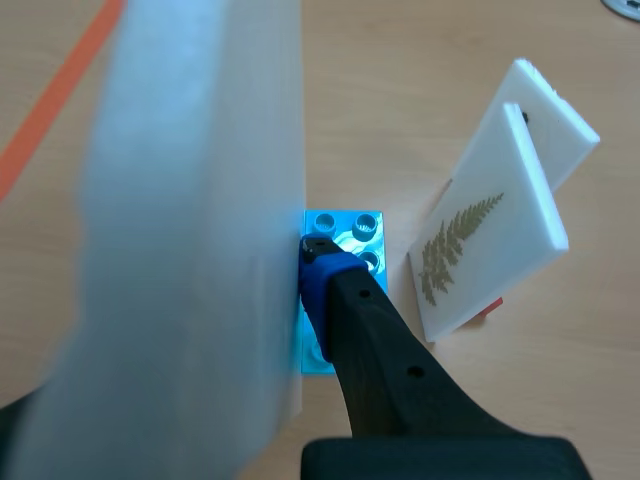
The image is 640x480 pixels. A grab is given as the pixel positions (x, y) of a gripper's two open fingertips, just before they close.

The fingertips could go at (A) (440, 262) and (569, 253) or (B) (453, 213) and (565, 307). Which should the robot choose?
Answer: A

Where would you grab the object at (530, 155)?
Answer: [[455, 128], [524, 327]]

